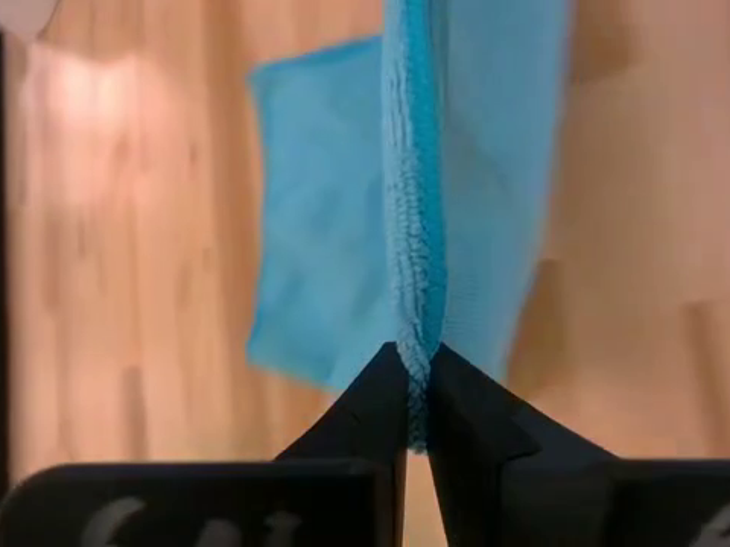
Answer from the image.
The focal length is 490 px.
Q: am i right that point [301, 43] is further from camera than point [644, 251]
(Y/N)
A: Y
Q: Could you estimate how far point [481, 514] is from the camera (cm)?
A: 6 centimetres
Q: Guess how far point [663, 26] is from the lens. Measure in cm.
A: 20 centimetres
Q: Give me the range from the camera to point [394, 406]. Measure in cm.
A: 7 centimetres
